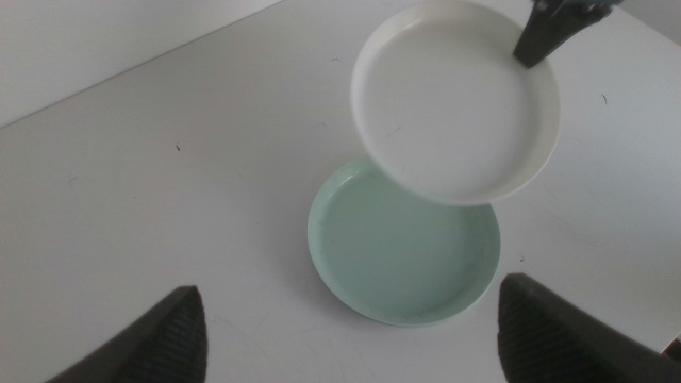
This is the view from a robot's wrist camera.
After going 73cm forward, am I still short of the green bowl at pixel <399, 255>? (yes/no)
no

What's the straight-line gap from fingertip to the white bowl at pixel <452, 101> (centimetres)? No need to be exact. Just the number.
33

gripper to the green bowl at pixel <399, 255>: go left or go right?
right

